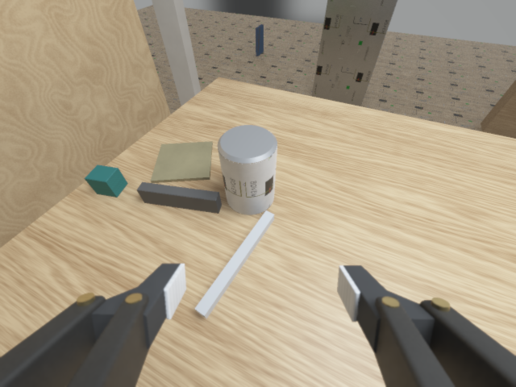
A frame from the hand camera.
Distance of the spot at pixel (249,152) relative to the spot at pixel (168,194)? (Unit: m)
0.144 m
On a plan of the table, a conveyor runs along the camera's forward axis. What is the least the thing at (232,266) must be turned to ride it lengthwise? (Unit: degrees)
32°
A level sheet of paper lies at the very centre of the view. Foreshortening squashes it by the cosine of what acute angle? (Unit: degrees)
40°
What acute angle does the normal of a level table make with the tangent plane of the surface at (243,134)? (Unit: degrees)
90°
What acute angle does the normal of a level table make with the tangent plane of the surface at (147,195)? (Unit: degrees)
1°
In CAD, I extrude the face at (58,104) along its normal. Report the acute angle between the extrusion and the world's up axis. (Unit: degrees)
90°
